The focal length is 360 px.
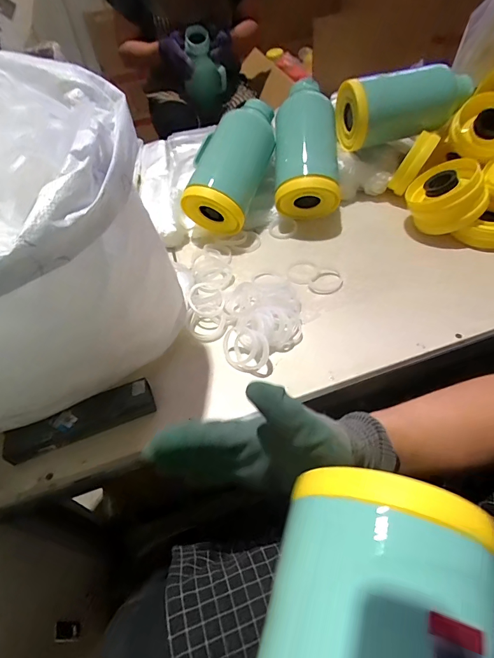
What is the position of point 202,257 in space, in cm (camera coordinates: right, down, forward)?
(-9.0, -14.5, 73.2)

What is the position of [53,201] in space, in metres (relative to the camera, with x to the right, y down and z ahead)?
(-0.145, -0.096, 0.271)

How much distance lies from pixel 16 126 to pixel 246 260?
19.13 inches

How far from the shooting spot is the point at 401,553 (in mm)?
194

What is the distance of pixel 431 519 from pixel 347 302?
48.0cm

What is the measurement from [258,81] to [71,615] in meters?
1.839

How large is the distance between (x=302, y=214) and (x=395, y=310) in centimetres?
30.9

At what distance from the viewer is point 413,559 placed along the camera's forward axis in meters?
0.193

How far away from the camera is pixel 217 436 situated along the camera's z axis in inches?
11.65

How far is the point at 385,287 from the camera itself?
2.253 feet

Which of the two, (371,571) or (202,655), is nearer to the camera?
(371,571)

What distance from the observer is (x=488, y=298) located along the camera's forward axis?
25.90 inches

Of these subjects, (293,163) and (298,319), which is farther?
(293,163)

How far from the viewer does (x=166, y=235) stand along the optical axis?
0.746m

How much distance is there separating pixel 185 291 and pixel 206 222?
226 mm

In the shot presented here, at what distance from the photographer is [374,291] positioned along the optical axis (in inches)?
26.53

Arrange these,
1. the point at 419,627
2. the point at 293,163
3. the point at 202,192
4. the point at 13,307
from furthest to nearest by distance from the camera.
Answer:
1. the point at 293,163
2. the point at 202,192
3. the point at 13,307
4. the point at 419,627

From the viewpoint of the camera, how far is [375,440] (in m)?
0.310

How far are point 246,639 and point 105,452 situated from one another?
27.3cm

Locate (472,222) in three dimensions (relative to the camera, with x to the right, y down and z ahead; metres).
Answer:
(0.460, -0.217, 0.735)

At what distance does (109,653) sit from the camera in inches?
12.95

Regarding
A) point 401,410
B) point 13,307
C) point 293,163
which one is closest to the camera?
point 13,307
